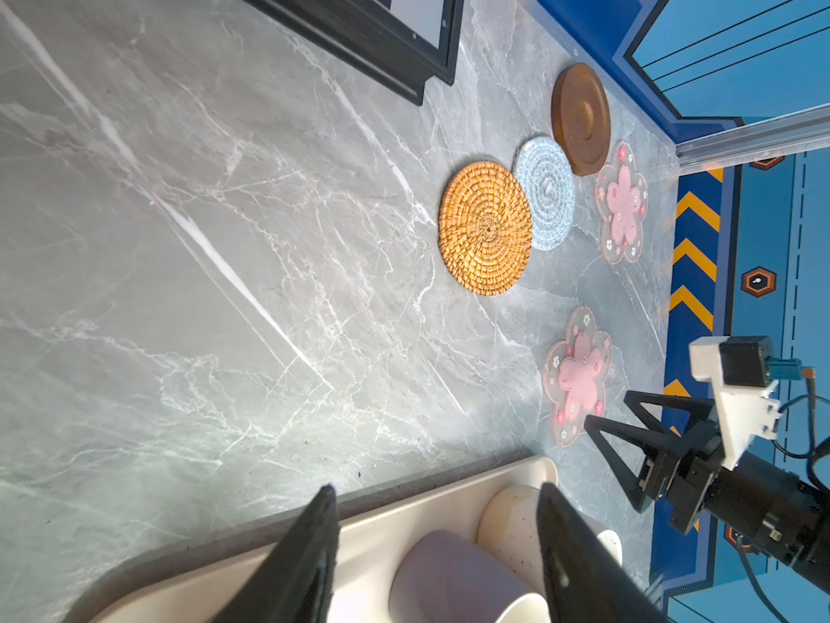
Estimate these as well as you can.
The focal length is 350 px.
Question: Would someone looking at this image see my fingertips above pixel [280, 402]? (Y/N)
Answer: N.

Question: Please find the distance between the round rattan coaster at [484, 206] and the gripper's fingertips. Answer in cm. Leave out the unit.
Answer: 24.5

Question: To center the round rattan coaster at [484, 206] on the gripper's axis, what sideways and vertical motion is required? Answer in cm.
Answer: right: 4.2, up: 2.5

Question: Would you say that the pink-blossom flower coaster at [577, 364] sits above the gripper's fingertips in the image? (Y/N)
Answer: Y.

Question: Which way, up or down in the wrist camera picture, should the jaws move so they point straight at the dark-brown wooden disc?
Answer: up

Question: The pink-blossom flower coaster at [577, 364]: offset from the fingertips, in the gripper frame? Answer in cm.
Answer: right: 17.0, down: 15.8, forward: 28.0

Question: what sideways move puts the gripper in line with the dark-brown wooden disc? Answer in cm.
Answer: right: 16.5

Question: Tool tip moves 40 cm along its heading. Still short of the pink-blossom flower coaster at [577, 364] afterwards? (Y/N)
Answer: N.

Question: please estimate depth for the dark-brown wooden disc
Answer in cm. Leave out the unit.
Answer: 39.1

